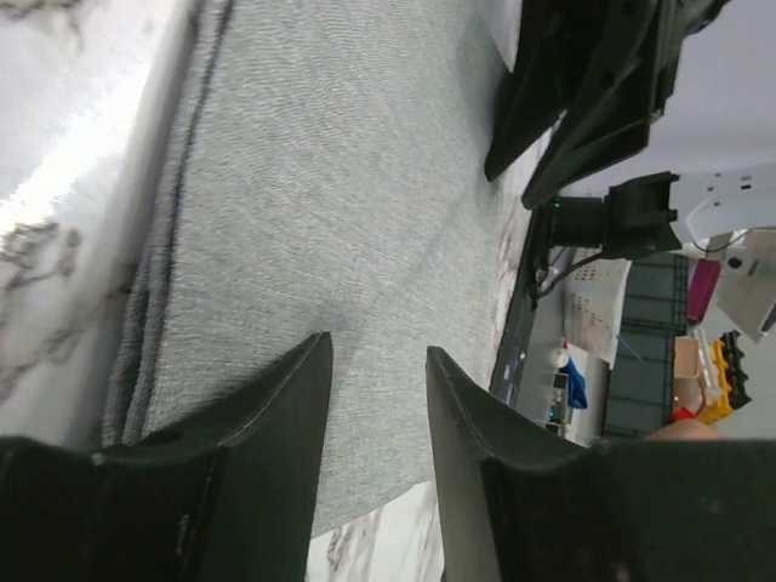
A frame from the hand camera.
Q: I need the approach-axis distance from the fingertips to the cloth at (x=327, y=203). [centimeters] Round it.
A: 4
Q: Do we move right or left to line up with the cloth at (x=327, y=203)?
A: left
